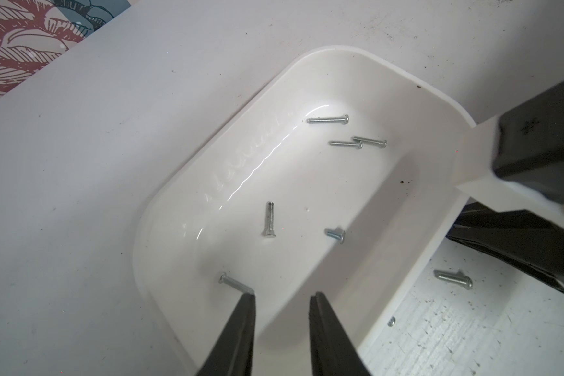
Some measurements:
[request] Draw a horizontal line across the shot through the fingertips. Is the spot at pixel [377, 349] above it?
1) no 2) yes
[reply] 1
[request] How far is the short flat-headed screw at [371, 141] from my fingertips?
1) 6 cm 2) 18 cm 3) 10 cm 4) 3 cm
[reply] 2
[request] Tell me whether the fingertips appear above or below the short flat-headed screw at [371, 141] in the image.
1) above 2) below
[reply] 2
